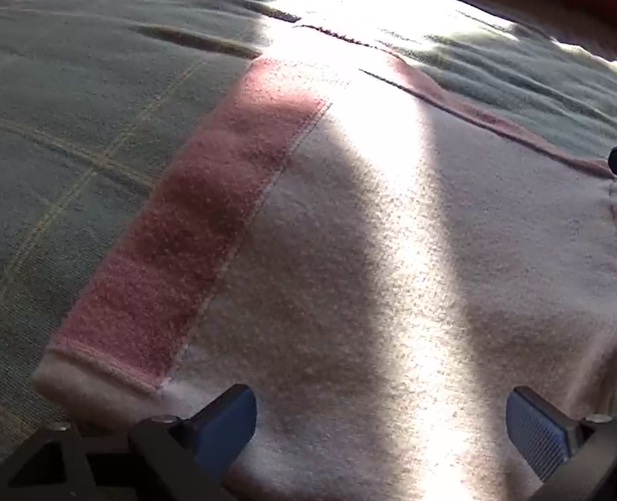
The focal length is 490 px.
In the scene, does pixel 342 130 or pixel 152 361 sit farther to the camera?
pixel 342 130

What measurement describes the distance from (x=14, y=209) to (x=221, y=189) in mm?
130

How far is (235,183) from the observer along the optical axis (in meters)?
0.199

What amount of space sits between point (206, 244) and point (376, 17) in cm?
34.6

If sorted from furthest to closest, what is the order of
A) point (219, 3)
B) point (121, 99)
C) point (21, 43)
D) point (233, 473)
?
point (219, 3), point (21, 43), point (121, 99), point (233, 473)

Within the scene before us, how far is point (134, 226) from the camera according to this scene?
0.193 m

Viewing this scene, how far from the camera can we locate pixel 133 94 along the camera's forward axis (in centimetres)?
29.7

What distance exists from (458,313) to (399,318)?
23 mm

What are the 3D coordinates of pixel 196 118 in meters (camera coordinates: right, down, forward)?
(-0.071, -0.082, 0.290)

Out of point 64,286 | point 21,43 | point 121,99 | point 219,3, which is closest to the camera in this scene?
point 64,286

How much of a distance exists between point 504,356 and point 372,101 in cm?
14.9

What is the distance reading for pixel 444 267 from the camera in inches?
7.49

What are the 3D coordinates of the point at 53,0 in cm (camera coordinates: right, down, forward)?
(-26.9, -25.2, 39.6)

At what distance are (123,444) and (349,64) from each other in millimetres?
244

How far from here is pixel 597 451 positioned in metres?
0.073

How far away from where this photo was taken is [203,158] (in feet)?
0.682

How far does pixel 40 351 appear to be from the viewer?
0.609 ft

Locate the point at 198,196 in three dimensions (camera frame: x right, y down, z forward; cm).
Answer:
(-4.5, -2.2, 19.5)

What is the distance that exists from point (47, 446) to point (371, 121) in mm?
203

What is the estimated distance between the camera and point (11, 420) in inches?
6.61

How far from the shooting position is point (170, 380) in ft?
0.516

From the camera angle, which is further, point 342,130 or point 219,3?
point 219,3

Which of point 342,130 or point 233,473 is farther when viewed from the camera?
point 342,130
